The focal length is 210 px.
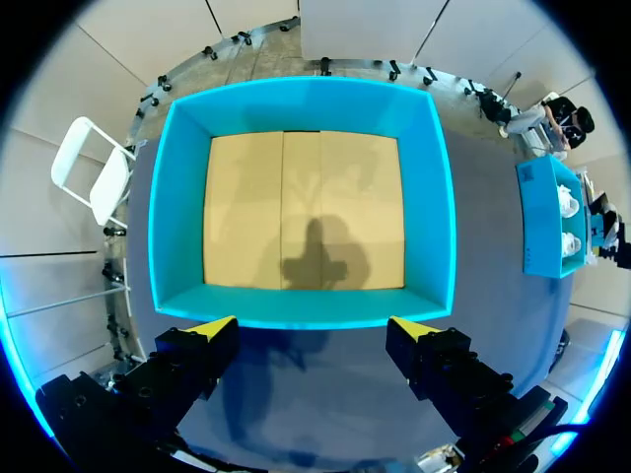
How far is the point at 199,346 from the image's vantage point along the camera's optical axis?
0.062 meters

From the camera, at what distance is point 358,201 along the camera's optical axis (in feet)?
1.112

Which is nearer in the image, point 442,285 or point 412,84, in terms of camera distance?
point 442,285

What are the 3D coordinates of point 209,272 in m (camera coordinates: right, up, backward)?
(-0.186, -0.055, -0.337)

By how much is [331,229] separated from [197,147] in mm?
273

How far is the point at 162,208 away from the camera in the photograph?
22.0cm

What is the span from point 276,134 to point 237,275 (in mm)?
258

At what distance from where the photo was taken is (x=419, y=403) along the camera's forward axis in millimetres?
344

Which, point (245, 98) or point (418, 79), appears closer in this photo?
point (245, 98)

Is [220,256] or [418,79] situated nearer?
[220,256]

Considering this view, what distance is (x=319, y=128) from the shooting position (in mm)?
330

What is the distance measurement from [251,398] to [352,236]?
0.400m

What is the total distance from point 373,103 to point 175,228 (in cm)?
33.8

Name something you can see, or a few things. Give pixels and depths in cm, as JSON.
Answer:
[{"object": "empty box", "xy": [176, 217], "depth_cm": 25.6}]

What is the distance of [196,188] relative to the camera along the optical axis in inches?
12.12

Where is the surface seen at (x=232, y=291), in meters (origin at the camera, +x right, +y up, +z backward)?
(-0.131, -0.079, -0.310)

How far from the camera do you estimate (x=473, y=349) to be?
0.345 meters

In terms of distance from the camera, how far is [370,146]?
337 mm
